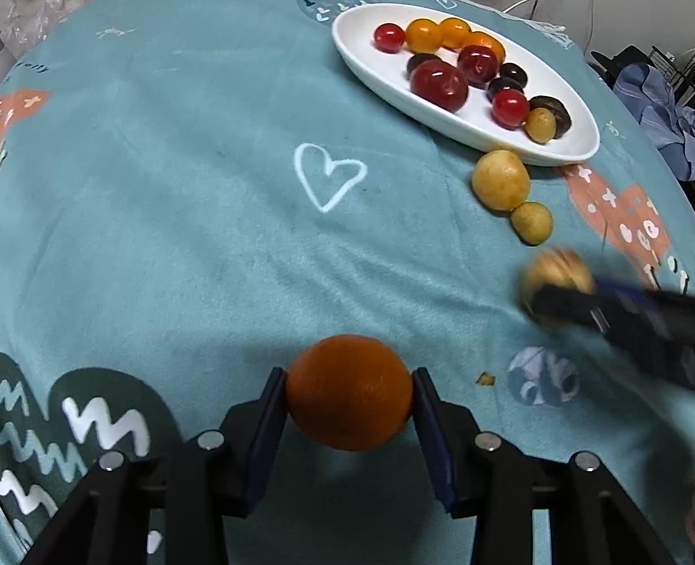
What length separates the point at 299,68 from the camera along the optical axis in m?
0.23

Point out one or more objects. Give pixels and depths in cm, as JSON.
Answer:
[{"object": "white plate", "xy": [466, 128], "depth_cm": 18.5}, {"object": "desk", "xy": [180, 223], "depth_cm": 15.9}]

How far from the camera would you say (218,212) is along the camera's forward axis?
165 millimetres

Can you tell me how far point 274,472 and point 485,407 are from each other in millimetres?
99

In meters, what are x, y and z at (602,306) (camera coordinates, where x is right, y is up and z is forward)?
(0.105, -0.010, 0.113)

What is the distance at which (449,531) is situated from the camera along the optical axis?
0.12m

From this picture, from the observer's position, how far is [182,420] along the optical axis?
0.12 metres

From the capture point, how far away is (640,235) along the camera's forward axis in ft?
0.73

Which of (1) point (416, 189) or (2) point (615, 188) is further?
(2) point (615, 188)

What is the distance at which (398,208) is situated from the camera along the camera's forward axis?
0.612 feet

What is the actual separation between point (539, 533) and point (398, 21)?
0.43 m

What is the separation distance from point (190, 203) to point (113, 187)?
55 millimetres

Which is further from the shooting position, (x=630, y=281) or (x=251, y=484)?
(x=630, y=281)

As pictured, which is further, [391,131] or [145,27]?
[145,27]

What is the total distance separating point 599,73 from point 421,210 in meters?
1.33

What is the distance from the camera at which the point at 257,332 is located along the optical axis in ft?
0.47

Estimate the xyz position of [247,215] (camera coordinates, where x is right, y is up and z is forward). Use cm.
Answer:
(-5.0, 3.4, 16.7)

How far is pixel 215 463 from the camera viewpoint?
68mm
